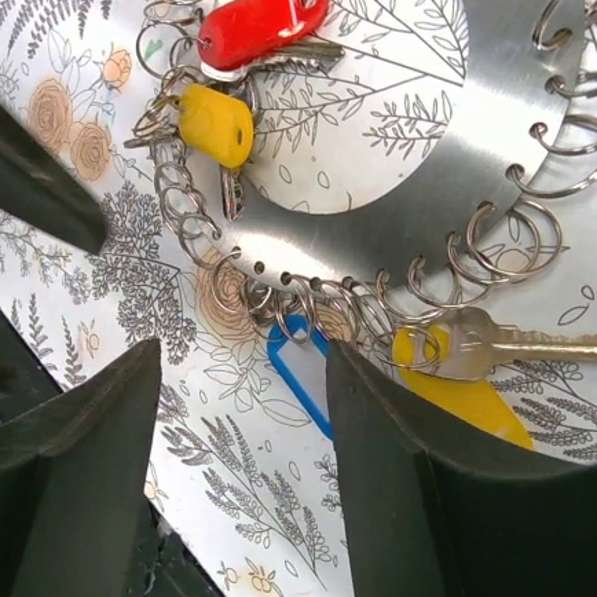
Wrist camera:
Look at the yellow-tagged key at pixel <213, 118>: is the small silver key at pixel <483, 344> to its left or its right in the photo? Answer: Right.
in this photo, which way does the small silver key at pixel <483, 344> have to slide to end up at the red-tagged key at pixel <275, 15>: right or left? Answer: Left.
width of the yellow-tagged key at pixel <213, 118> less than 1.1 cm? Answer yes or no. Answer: No.
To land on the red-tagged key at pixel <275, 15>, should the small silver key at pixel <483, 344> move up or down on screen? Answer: Up.
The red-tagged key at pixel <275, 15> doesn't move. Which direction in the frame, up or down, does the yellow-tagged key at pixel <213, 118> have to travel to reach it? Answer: Up.
